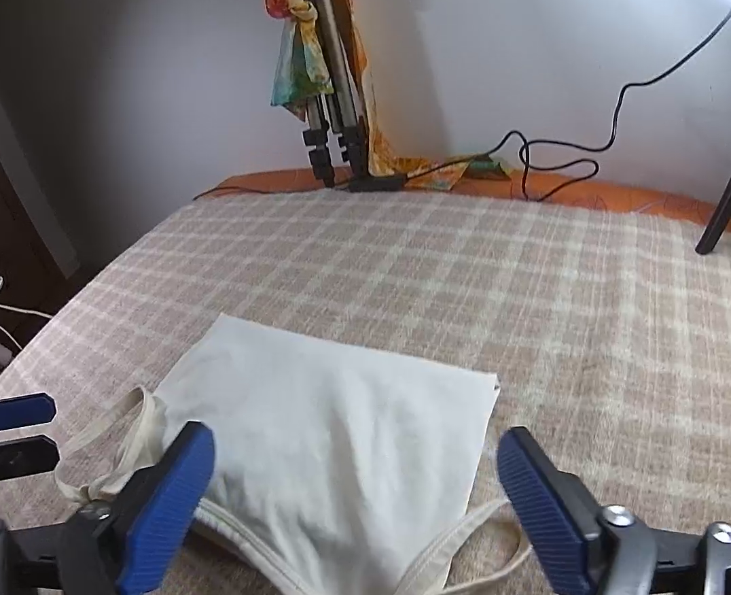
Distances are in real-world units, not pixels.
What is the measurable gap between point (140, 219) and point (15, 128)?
2.720 feet

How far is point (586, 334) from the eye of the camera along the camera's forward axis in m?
0.236

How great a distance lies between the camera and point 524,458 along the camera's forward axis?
0.298 ft

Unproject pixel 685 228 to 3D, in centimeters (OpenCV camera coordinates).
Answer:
(29.1, -6.6, 29.5)

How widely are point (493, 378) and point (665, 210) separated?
0.932 ft

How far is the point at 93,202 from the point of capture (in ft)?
3.508

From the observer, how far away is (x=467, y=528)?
0.157m

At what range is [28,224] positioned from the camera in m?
1.157

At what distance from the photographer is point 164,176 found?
0.810 meters

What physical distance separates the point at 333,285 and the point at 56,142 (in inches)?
47.42

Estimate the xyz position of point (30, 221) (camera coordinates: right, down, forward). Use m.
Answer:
(-1.234, -0.297, 1.170)

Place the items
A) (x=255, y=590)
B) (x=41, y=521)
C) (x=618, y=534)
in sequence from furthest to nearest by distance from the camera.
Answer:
(x=41, y=521), (x=255, y=590), (x=618, y=534)

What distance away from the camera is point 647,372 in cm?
20.1

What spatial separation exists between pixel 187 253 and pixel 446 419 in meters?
0.375

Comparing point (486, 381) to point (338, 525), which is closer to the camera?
point (338, 525)

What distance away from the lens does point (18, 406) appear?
18.2cm

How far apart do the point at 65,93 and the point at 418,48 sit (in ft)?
3.147

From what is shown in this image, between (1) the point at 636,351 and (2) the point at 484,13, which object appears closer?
(1) the point at 636,351

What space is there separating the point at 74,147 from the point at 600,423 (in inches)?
51.09

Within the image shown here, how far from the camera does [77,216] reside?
119.3cm

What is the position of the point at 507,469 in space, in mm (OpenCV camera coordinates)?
(38, 45, 99)

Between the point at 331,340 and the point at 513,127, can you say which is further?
the point at 513,127

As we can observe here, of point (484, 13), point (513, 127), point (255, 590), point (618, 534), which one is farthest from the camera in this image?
point (513, 127)
